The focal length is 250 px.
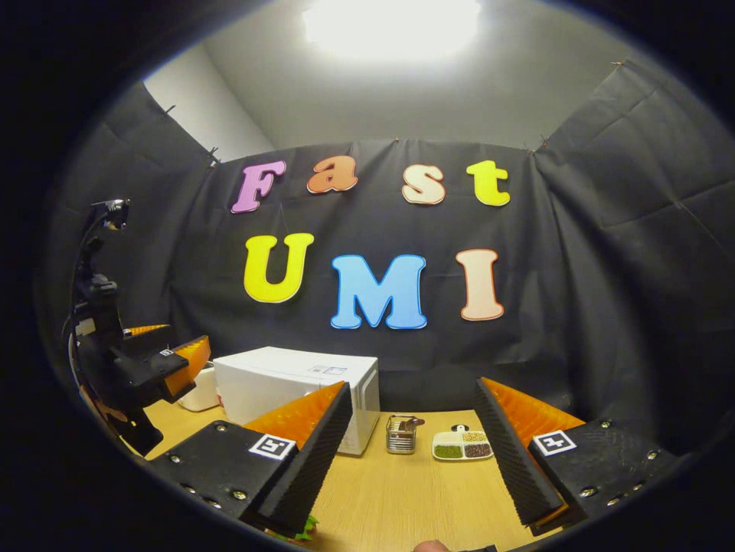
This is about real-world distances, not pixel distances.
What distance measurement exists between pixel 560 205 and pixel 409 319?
85.9 centimetres

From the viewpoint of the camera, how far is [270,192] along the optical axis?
1082 mm

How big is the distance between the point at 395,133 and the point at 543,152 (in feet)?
6.229

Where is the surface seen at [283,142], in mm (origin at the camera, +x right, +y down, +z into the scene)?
(-1067, -1762, 2380)

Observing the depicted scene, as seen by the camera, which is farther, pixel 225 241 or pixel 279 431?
pixel 225 241

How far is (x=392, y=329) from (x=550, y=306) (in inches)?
24.38

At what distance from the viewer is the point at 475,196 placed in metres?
0.935

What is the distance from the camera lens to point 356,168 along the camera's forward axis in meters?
1.046

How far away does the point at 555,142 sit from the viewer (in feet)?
2.386

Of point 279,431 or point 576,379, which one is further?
point 576,379

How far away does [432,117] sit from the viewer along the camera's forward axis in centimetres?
194.4

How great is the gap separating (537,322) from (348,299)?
28.57 inches

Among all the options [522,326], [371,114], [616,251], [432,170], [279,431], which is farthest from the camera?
[371,114]

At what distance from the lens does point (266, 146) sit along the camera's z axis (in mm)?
2365

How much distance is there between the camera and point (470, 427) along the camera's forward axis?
0.565 m

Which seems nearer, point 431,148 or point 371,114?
point 431,148

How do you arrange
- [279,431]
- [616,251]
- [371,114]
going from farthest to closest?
[371,114] > [616,251] > [279,431]

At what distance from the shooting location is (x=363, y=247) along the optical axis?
942 mm

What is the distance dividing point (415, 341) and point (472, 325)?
0.218 meters

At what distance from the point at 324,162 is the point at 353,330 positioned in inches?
34.97

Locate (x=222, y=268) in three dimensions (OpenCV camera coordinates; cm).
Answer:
(-68.2, -4.1, 99.9)

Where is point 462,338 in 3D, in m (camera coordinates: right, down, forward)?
(0.337, 0.256, 0.802)

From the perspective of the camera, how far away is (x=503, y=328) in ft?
2.550
